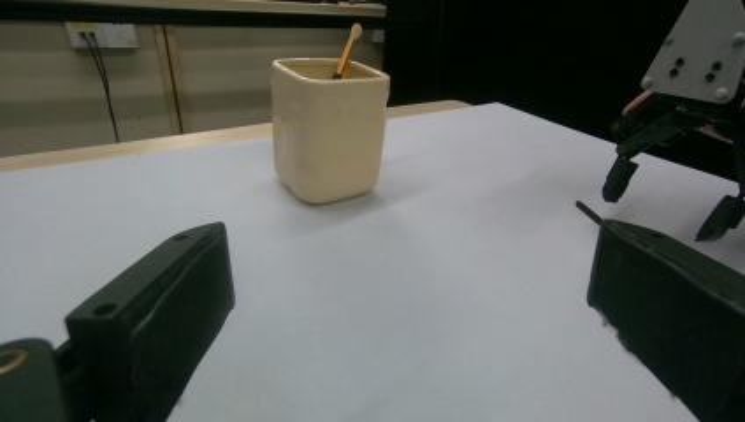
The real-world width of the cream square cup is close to ten centimetres.
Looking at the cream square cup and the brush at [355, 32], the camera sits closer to the cream square cup.
